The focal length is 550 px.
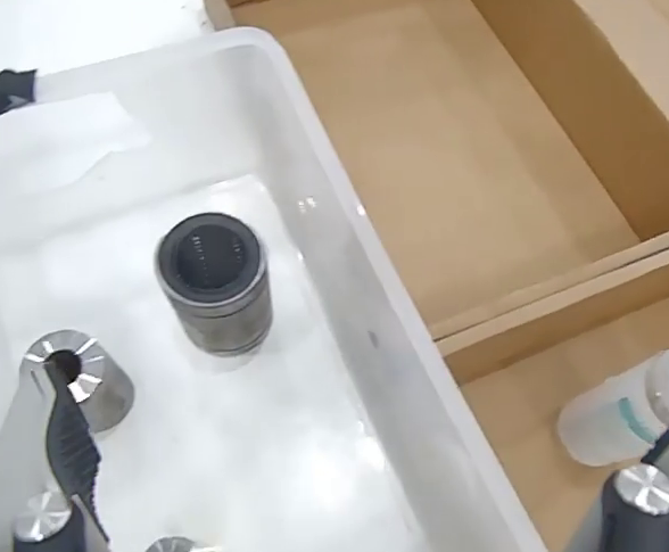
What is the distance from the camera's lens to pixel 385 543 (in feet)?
0.861

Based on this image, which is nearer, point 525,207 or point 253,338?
point 253,338

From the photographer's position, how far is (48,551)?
0.253 feet

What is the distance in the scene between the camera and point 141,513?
267mm

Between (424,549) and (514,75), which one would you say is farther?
(514,75)

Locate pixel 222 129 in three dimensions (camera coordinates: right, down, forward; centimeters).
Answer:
(-6.5, -8.3, 32.0)

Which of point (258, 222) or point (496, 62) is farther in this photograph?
point (496, 62)

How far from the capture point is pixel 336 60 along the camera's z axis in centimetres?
40.4

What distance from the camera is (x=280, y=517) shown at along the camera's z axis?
0.878ft

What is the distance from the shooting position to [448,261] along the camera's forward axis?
334 millimetres

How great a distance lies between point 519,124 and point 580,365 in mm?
180

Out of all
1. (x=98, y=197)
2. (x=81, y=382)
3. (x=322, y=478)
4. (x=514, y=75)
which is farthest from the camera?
(x=514, y=75)

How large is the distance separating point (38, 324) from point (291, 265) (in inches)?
5.71

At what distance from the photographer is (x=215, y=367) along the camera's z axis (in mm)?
303

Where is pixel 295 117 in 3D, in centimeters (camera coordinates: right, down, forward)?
(-2.0, -7.5, 26.6)

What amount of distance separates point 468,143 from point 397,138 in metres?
0.049

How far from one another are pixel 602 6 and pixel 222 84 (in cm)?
27.3

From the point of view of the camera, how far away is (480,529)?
0.204 metres

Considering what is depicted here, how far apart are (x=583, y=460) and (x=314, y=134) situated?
0.707 ft

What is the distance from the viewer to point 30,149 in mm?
284

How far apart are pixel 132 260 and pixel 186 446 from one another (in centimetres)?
11.8

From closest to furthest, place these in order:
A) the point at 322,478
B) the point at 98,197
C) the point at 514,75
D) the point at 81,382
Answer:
the point at 81,382 < the point at 322,478 < the point at 98,197 < the point at 514,75

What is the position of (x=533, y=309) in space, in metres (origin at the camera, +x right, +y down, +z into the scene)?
(0.093, 0.015, 0.253)
